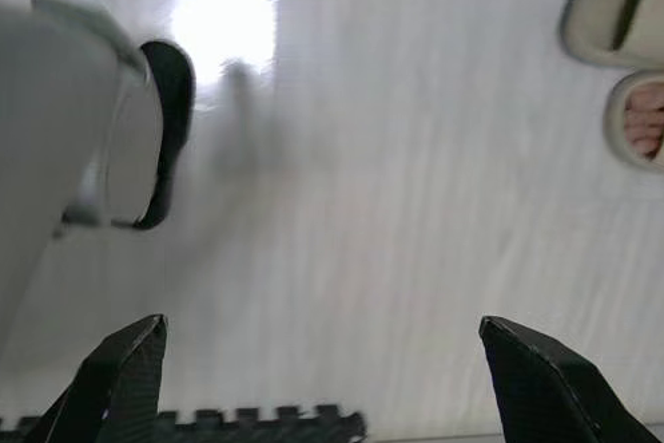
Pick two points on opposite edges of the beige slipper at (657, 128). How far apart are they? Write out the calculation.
True span: about 10.2 cm
Endpoints: (657, 72), (657, 169)
Span in the image = 169 - 72 = 97 px
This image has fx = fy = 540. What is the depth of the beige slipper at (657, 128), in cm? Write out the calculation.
Distance = focal length * true span / span in the image = 540 * 10.2 / 97 = 56.8 cm
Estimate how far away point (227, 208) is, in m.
0.61
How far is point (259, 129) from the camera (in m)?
0.59
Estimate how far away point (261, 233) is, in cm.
62.6
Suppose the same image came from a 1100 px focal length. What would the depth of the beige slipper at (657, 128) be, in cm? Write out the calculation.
Distance = focal length * true span / span in the image = 1100 * 10.2 / 97 = 115.7 cm
